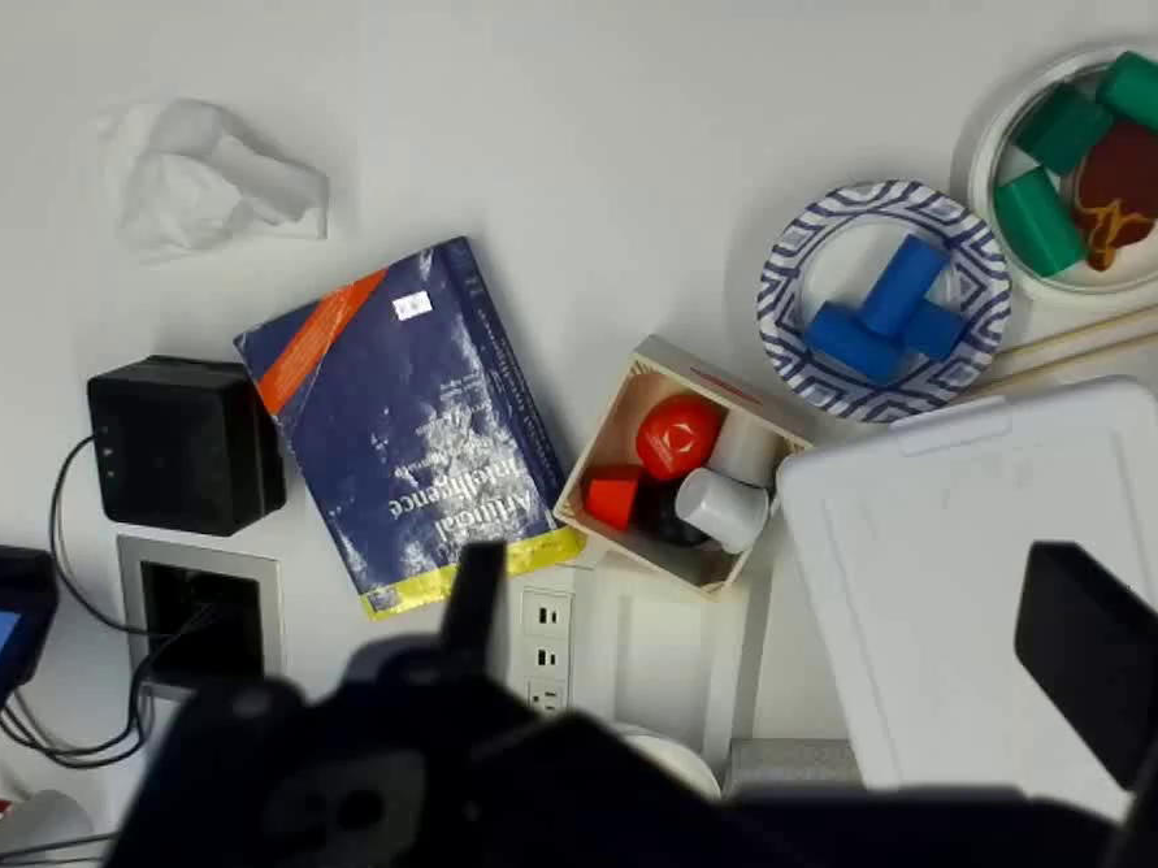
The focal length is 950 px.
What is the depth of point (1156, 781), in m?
0.090
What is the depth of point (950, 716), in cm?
57.5
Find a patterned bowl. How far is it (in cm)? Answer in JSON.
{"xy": [785, 294], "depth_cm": 60.9}
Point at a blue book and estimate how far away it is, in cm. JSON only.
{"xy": [408, 415], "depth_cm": 67.5}
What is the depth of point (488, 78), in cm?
63.8
